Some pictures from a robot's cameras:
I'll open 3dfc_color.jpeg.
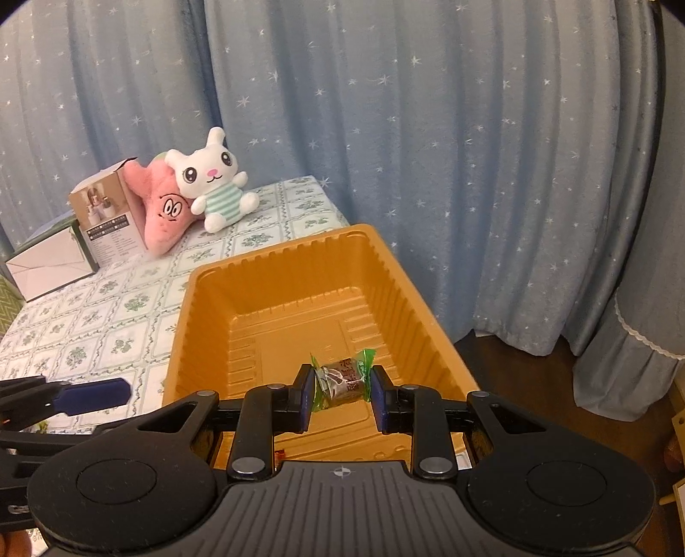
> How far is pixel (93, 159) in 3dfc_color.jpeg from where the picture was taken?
69.6 centimetres.
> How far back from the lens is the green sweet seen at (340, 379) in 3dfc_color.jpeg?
13.5 centimetres.
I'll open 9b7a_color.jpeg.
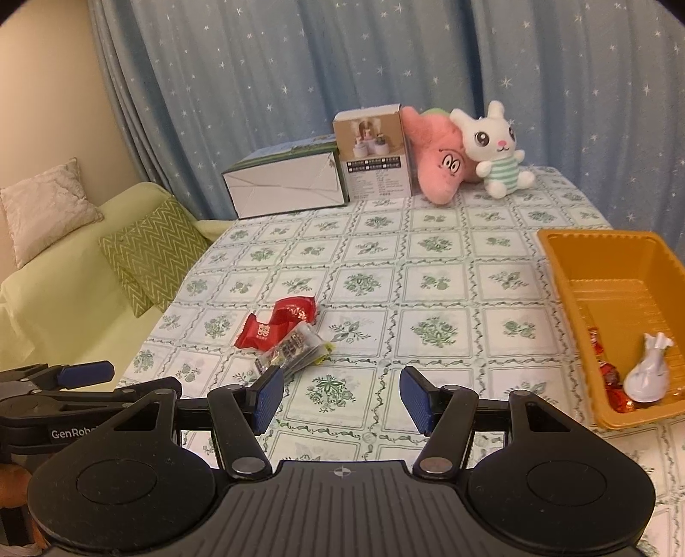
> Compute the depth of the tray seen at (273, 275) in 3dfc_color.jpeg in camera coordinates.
35.7 centimetres.
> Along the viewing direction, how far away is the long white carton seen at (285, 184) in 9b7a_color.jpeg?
65.1 centimetres.
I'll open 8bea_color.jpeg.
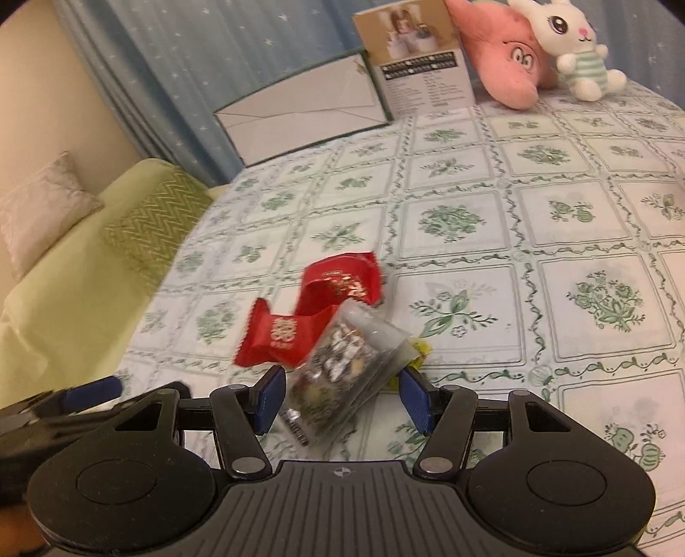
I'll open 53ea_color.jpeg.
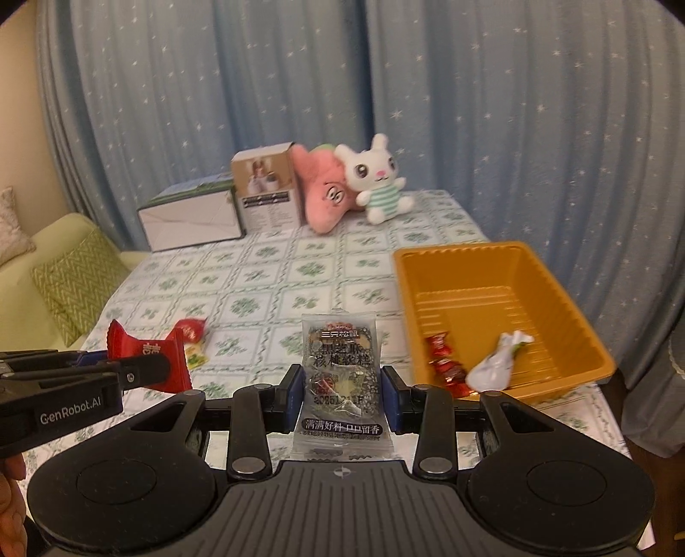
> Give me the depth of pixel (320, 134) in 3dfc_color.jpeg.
71.9 centimetres.
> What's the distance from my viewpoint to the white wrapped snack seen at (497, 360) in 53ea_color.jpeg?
31.9 centimetres.
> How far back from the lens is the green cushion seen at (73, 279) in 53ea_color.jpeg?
97.2 centimetres.
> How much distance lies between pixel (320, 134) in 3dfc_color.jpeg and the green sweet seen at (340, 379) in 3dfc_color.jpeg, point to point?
73.1 centimetres.
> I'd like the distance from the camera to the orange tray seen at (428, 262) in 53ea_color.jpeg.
45.5 centimetres.
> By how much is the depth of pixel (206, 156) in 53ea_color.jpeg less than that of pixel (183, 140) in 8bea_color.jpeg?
15.1 centimetres.
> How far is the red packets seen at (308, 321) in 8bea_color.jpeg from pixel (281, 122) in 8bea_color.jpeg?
40.2 centimetres.
